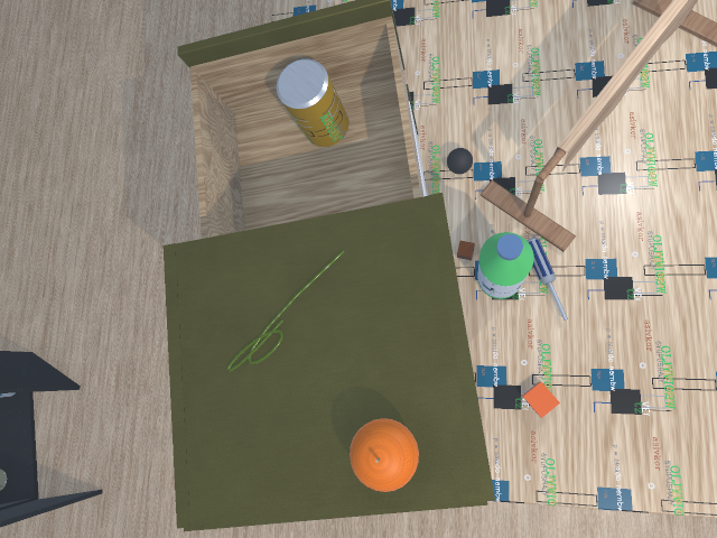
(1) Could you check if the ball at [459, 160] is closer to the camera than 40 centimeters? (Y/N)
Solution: N.
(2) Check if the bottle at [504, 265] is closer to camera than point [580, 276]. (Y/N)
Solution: Y.
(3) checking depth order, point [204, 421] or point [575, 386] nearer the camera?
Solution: Point [204, 421] is closer.
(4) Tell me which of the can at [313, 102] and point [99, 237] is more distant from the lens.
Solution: Farther: point [99, 237]
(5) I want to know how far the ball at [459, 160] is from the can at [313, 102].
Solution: My estimate is 31.1 centimeters.
